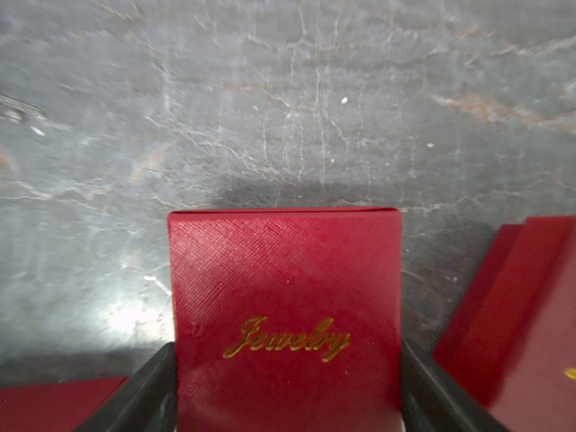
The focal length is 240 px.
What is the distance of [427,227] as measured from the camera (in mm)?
118

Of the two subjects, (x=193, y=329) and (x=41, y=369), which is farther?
(x=41, y=369)

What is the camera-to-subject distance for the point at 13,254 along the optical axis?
0.381ft

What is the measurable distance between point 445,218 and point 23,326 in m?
0.210

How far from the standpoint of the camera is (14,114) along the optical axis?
117mm

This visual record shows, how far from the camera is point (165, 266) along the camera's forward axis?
117 mm

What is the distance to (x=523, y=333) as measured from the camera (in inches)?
3.25

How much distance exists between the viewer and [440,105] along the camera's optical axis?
118mm

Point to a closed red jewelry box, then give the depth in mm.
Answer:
(286,284), 85 mm

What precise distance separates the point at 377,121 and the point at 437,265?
2.83 inches

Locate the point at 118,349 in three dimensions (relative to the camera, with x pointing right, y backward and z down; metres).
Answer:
(-0.082, -0.116, 0.060)

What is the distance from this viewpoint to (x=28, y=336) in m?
0.116

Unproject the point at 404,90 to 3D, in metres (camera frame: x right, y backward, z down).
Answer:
(0.057, -0.118, -0.058)

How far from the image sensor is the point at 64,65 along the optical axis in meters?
0.117

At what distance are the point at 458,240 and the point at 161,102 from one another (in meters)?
0.158

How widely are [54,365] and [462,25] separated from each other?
252 millimetres

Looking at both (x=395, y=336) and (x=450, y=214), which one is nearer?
(x=395, y=336)
